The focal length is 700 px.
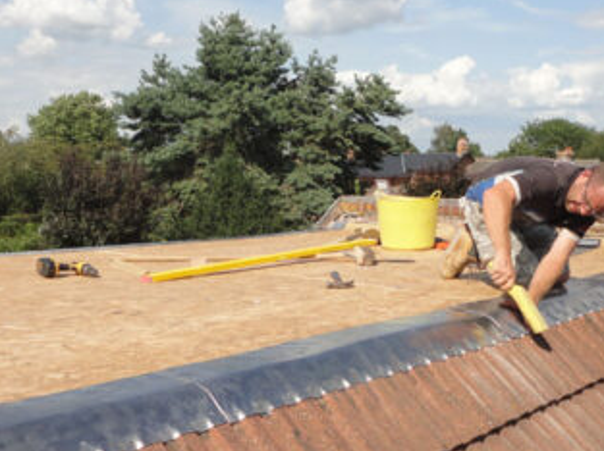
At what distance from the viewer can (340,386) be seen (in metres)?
3.20

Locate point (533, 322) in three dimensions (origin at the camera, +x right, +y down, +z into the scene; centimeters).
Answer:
(143, 60, 430)

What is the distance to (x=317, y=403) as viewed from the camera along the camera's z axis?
3028 millimetres

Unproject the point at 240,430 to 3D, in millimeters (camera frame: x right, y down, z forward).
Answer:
(-240, 800, 2710)

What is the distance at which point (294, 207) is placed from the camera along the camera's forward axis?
30231 mm

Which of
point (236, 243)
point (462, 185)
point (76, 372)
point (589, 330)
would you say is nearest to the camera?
point (76, 372)

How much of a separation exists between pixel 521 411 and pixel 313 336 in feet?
4.08

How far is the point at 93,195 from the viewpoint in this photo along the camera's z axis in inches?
872

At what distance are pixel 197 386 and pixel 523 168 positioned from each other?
2.70 meters

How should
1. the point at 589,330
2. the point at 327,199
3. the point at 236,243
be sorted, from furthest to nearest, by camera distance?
the point at 327,199
the point at 236,243
the point at 589,330

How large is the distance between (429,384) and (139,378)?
4.73 ft

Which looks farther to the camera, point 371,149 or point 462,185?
point 371,149

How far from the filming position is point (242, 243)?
10.7 meters

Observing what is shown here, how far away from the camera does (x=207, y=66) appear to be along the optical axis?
32.8 m

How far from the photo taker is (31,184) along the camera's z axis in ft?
158

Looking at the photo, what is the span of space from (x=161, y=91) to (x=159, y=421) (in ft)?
102

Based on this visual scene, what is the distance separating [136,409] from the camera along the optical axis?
2558 mm

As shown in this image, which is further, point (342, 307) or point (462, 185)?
point (462, 185)

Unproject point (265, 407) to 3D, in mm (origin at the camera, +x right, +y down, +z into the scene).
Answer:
(-151, 752, 2871)

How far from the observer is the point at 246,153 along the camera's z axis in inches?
1260

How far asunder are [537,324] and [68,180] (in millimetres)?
19758

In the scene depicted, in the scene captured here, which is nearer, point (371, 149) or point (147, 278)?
point (147, 278)

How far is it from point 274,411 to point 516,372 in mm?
1729
